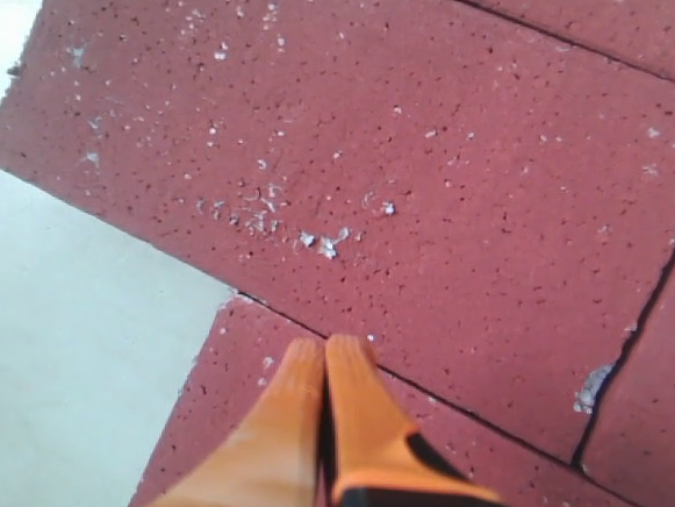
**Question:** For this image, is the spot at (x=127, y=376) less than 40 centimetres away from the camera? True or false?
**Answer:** true

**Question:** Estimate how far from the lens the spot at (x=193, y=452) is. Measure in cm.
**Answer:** roughly 20.6 centimetres

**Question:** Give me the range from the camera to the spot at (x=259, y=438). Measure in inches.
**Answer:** roughly 3.1 inches

